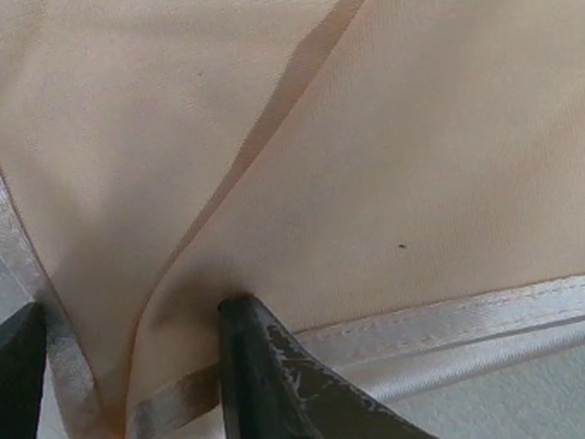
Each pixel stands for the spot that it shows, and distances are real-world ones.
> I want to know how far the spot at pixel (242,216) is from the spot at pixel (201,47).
Just about 3.2 cm.
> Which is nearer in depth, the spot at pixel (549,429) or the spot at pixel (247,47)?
It looks like the spot at pixel (247,47) is nearer.
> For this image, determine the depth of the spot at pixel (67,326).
Its depth is about 14.3 cm.
